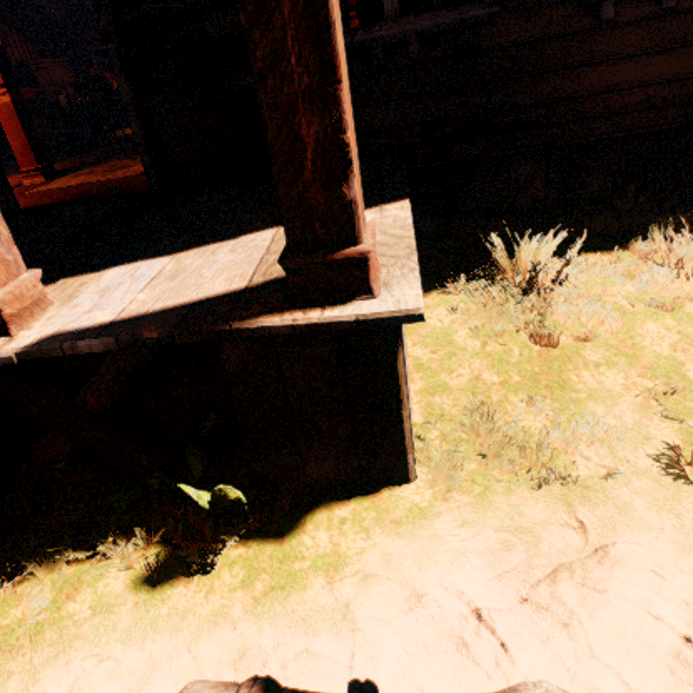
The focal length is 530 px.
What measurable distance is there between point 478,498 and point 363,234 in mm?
1287

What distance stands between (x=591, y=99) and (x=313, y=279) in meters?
3.37

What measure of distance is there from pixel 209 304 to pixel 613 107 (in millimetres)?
3700

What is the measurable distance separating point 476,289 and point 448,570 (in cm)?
184

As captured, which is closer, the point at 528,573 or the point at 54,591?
the point at 528,573

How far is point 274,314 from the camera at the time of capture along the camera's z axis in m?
2.12

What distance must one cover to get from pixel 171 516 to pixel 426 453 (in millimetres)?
1324

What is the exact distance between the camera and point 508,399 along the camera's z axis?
2.82 meters

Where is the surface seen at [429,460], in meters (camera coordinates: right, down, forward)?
(0.39, 0.54, 2.54)

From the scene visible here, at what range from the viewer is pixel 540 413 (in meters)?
2.71

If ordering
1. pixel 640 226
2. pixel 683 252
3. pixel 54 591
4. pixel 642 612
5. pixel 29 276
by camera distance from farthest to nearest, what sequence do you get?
pixel 640 226 > pixel 683 252 > pixel 29 276 > pixel 54 591 > pixel 642 612

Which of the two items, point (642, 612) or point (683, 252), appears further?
point (683, 252)

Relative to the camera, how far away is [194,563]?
7.56 feet

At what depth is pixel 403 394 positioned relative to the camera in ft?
7.69

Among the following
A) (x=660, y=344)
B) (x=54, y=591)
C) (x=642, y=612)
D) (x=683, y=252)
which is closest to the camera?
(x=642, y=612)

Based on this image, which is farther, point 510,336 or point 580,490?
point 510,336

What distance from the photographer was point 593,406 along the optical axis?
2.80 metres

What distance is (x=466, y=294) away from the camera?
3371 mm

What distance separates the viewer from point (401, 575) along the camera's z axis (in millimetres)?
2145

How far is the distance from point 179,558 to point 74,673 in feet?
1.91

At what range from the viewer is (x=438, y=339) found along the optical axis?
10.4ft

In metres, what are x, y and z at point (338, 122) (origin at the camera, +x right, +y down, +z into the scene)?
(-0.04, -0.76, 1.88)

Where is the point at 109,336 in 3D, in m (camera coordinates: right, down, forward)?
(-1.00, -0.04, 2.17)
